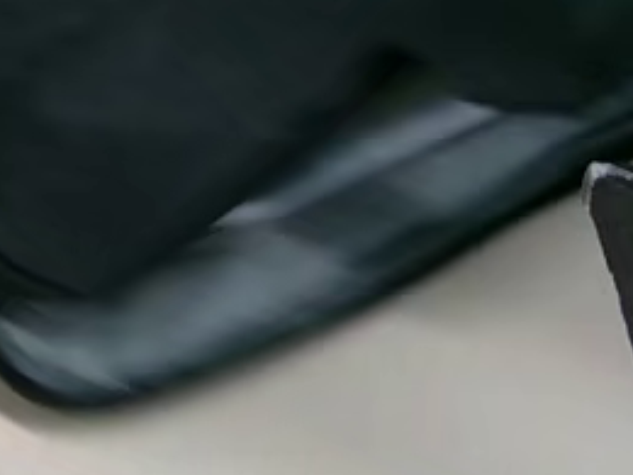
So how far away from us is the silver-grey strip located at 363,222 in this picture? Measure in millimeters.
Answer: 286 millimetres
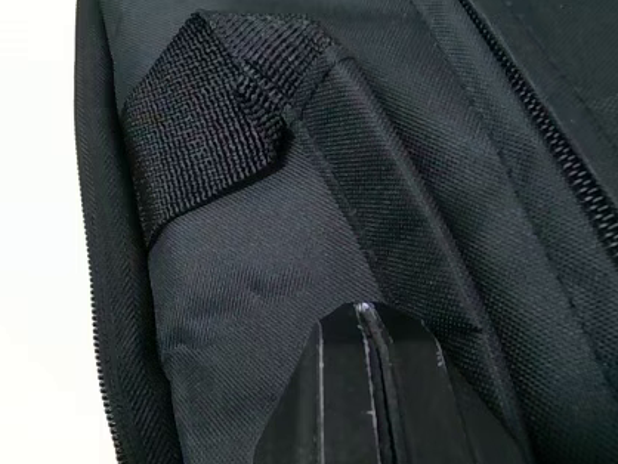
So how far away from us is the black handle strap located at 226,102 in this picture? Measure in millimeters.
Answer: 124 millimetres
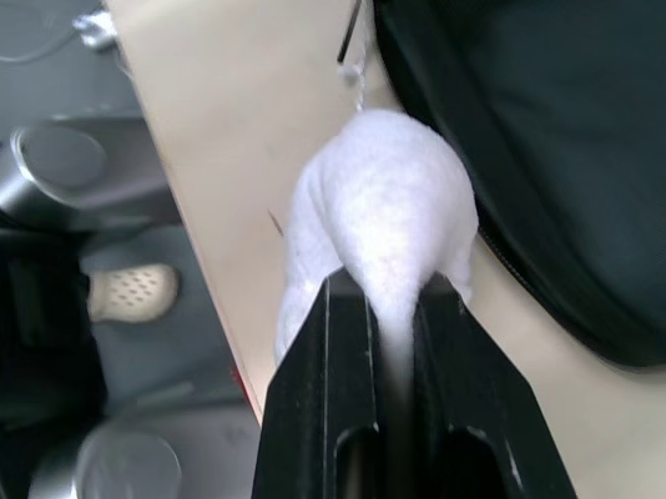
So how far away from us is the fluff located at 374,200 in this picture? Measure in millimeters.
Answer: 85 millimetres
